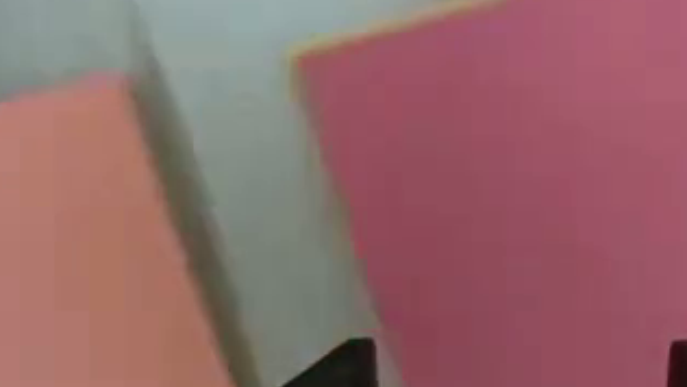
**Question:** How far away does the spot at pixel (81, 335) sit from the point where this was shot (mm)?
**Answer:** About 104 millimetres from the camera.

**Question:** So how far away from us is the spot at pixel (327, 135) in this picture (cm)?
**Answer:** 10.6 centimetres, roughly.

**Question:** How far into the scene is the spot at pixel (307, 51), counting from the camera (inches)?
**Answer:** I'd estimate 4.2 inches.

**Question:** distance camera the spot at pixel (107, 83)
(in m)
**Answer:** I'd say 0.104 metres.

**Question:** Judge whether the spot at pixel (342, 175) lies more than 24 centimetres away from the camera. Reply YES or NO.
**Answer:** NO

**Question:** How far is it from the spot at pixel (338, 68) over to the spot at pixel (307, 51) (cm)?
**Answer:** approx 0.5 centimetres

